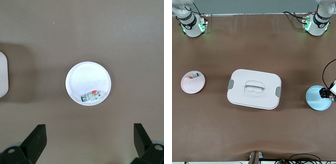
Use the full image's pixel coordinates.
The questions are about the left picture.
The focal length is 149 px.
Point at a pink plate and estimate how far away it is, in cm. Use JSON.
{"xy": [87, 77], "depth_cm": 61.2}
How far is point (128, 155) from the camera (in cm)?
67.8
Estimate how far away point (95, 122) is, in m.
0.653
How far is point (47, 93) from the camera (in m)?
0.635
